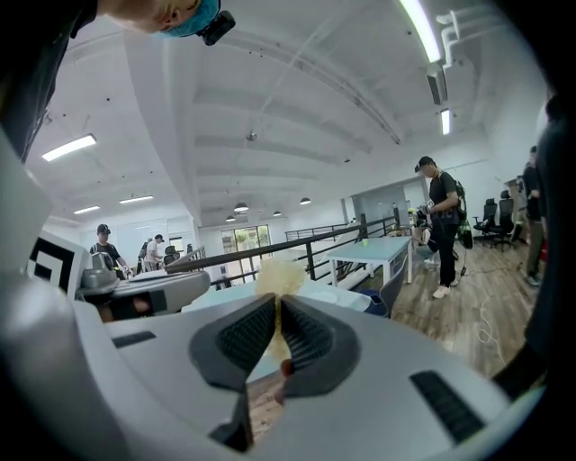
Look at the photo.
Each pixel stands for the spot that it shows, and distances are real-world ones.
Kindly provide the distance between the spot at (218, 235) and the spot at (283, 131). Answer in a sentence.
The spot at (218, 235) and the spot at (283, 131) are 4.96 meters apart.
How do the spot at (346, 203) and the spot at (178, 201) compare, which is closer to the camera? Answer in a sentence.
Looking at the spot at (346, 203) and the spot at (178, 201), what sits nearer the lens is the spot at (178, 201).
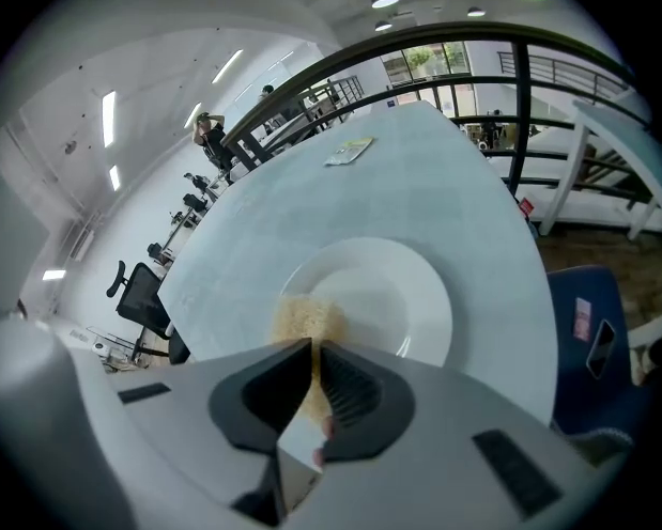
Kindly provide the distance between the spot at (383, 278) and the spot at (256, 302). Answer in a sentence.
The spot at (383, 278) and the spot at (256, 302) are 0.16 meters apart.
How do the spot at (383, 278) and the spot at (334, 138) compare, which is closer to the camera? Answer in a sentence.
Looking at the spot at (383, 278) and the spot at (334, 138), what sits nearer the lens is the spot at (383, 278).
